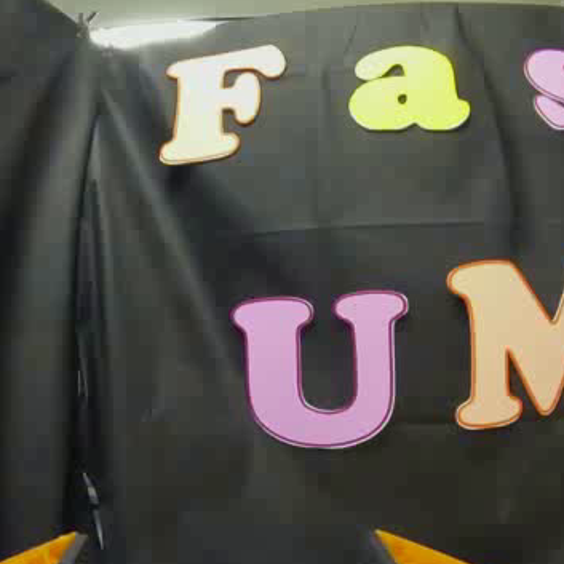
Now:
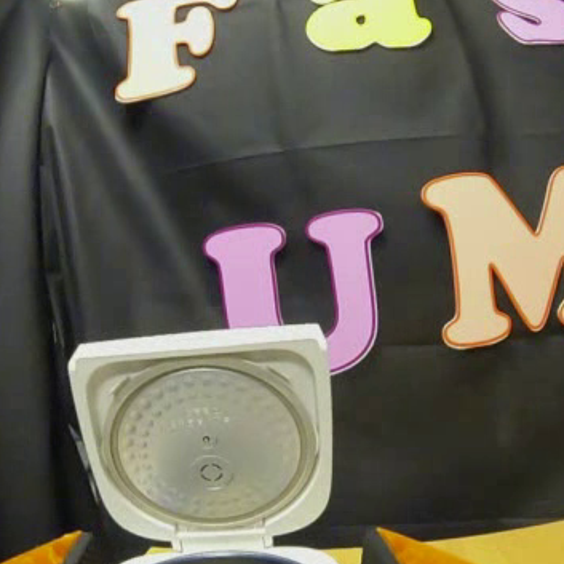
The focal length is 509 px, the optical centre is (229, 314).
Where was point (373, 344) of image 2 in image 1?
[388, 420]
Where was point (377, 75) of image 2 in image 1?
[414, 156]
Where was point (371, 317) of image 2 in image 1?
[388, 394]
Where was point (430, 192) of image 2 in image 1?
[455, 278]
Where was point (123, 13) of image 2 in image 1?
[174, 72]
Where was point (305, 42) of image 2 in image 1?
[348, 118]
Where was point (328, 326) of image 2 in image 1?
[346, 401]
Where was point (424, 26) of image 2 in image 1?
[462, 108]
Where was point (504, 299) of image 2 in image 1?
[517, 384]
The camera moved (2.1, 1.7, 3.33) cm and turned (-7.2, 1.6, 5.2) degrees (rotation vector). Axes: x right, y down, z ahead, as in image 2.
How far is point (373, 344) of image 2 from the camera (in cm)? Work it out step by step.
Same point in image 1: (388, 420)
Lens distortion: too large to triangulate
Depth by eye ≈ 83.4 cm
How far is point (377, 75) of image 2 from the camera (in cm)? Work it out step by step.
Same point in image 1: (414, 156)
Lens distortion: too large to triangulate
Depth by eye ≈ 81.8 cm
